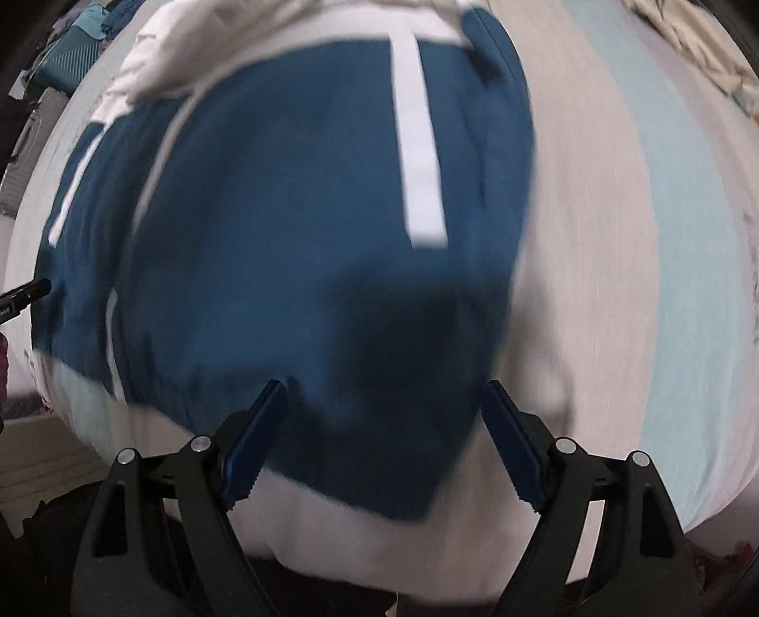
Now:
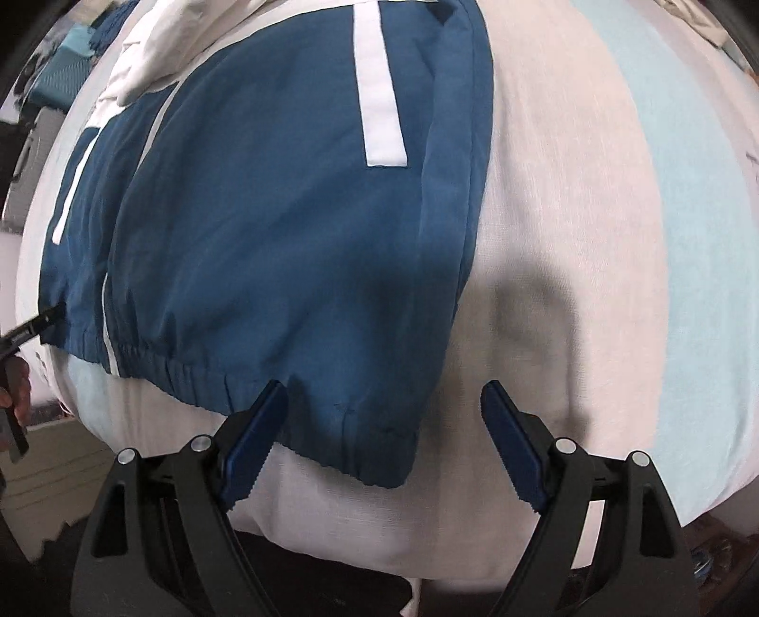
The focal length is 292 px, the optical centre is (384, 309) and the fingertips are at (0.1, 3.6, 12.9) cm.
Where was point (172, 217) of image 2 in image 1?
[192, 253]
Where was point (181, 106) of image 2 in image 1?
[200, 123]
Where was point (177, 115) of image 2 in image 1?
[195, 132]
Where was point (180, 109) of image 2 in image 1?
[198, 126]
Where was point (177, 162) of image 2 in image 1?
[195, 188]
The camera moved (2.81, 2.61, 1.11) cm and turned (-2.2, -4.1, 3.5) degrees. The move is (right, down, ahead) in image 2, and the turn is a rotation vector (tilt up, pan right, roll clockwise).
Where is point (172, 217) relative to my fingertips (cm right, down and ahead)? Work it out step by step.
In image 1: (192, 253)
Lens distortion: too large to triangulate
Depth by eye ≈ 14.7 cm
Right of the camera ≈ -13.9 cm
Down from the camera ≈ -6.0 cm
Offset = (right, down, depth) - fingertips = (-13.9, -6.0, 14.7) - (0.1, 3.6, 12.9) = (-14.0, -9.6, 1.8) cm
If I closed now, would that point be between the fingertips? no
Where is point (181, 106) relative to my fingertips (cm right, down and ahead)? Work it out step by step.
In image 1: (200, 123)
Lens distortion: too large to triangulate
Depth by eye ≈ 14.9 cm
Right of the camera ≈ -16.5 cm
Down from the camera ≈ -16.4 cm
Offset = (right, down, depth) - fingertips = (-16.5, -16.4, 14.9) - (0.1, 3.6, 12.9) = (-16.6, -20.0, 2.0) cm
If I closed now, would that point be between the fingertips? no
